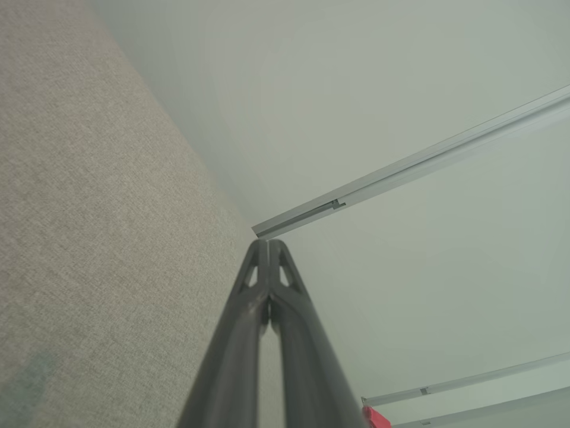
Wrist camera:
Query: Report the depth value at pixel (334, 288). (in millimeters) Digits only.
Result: 956
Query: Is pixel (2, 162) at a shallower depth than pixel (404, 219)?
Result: Yes.
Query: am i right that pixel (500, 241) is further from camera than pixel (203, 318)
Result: Yes.
